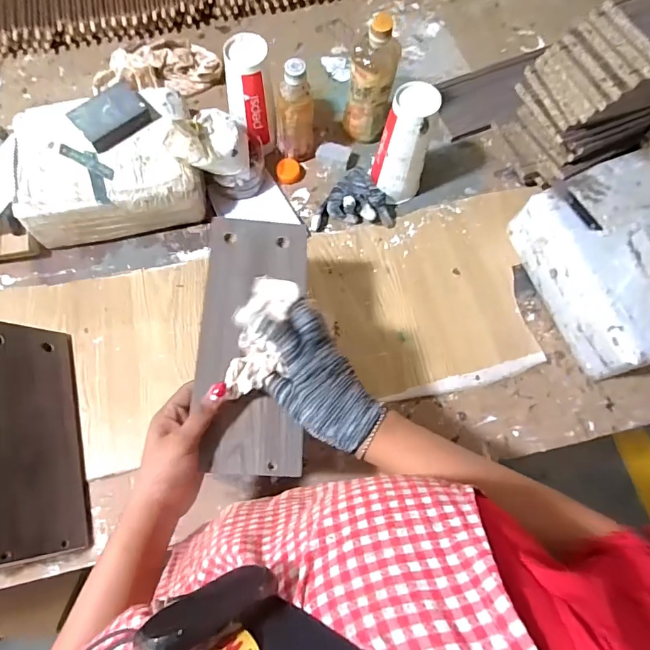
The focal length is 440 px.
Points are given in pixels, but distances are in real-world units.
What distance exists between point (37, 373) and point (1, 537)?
21.0cm

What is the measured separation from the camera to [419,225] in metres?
0.75

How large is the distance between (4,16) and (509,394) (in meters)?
1.11

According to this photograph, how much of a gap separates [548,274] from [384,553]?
55.8 centimetres

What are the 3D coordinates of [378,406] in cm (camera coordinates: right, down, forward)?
(5.0, 7.8, 42.1)

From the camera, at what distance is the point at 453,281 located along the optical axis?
706 mm

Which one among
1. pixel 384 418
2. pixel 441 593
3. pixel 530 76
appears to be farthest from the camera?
pixel 530 76

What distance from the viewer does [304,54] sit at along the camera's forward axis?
88.3 cm

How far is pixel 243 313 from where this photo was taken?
1.355 feet

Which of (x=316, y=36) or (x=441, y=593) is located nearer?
(x=441, y=593)

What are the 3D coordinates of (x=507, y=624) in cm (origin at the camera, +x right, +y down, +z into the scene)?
(7.3, 12.0, 17.7)

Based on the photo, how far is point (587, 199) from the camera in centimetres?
65.3

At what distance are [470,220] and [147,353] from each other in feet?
1.82

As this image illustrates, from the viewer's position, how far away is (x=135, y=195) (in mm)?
633

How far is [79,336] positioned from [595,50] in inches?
31.45

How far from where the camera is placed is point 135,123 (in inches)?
25.73

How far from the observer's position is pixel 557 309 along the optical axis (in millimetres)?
658

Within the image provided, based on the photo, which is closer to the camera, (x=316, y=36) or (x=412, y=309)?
(x=412, y=309)

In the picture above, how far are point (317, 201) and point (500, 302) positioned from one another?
1.098 feet

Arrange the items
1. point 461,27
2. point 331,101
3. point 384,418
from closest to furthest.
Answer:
point 384,418 < point 331,101 < point 461,27

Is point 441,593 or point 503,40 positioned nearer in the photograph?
point 441,593

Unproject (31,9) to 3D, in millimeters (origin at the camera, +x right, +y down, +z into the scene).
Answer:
(-553, -591, 818)

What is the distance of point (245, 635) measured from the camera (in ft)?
0.63
